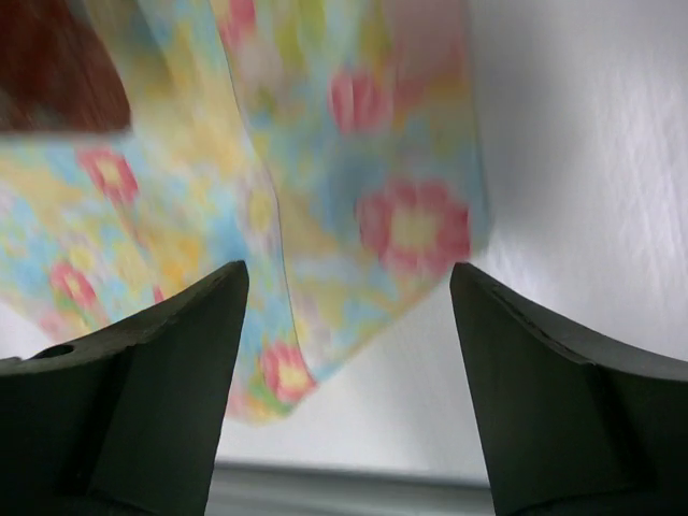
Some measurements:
Taking depth into account, the surface at x=139, y=493 and the surface at x=213, y=74 are 214 mm apart.
The distance from the camera to the surface at x=500, y=374 comes out to 109 mm.
Measured from the camera, the closer of the surface at x=139, y=493 and the surface at x=142, y=273 is the surface at x=139, y=493.
Relative to the camera, the surface at x=392, y=330 sits at a depth of 231 mm.
Measured from the camera, the surface at x=213, y=74 is 234 mm away.
Relative to the camera, the surface at x=420, y=289 sits at a depth of 218 mm.
The surface at x=540, y=102 has a depth from the camera of 176 mm.
